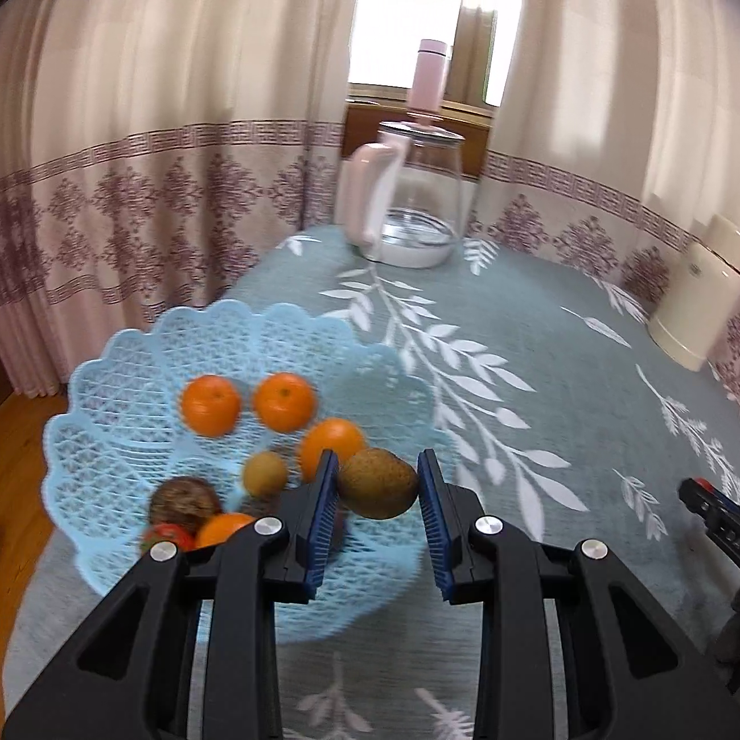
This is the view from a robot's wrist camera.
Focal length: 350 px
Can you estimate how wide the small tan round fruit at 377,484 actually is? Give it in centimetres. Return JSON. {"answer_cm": 2.7}
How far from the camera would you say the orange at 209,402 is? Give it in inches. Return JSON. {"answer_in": 7.4}
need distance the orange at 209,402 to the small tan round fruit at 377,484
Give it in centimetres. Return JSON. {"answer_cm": 12.7}
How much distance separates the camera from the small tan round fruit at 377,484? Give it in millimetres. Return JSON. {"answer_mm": 109}
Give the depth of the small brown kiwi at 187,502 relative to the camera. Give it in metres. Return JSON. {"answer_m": 0.143}
